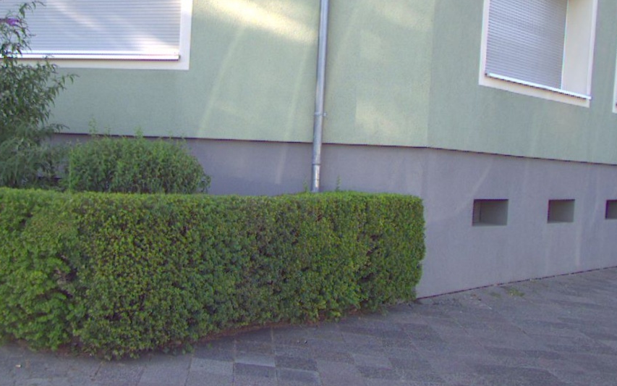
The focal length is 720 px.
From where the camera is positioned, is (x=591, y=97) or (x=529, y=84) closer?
(x=529, y=84)

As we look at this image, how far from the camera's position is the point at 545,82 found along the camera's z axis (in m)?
9.88

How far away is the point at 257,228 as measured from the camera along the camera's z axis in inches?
224

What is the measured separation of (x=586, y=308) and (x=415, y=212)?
239 centimetres

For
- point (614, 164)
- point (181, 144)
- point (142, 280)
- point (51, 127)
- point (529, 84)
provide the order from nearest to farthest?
point (142, 280)
point (181, 144)
point (51, 127)
point (529, 84)
point (614, 164)

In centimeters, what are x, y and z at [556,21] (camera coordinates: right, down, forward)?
(338, -230, 1083)

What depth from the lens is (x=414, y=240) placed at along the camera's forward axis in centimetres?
748

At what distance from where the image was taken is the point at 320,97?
26.0ft

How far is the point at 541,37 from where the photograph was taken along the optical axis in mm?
10592

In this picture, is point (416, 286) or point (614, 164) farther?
point (614, 164)

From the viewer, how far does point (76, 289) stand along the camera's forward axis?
15.3ft

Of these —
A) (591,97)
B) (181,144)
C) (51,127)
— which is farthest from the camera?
(591,97)

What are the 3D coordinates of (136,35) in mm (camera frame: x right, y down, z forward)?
(-2100, -1850, 8551)

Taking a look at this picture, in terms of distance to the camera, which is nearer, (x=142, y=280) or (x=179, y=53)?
(x=142, y=280)

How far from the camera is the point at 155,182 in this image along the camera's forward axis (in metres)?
6.20

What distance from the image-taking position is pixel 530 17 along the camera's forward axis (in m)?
10.3

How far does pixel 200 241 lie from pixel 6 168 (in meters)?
1.87

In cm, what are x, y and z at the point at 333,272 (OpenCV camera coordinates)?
(20, 68, 653)

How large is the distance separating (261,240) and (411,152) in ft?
9.34

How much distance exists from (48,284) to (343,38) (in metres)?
4.50

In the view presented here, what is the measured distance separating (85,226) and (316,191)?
2.49 meters

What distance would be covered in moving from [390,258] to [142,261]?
10.1 feet

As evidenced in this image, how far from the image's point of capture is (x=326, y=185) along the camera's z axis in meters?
8.10
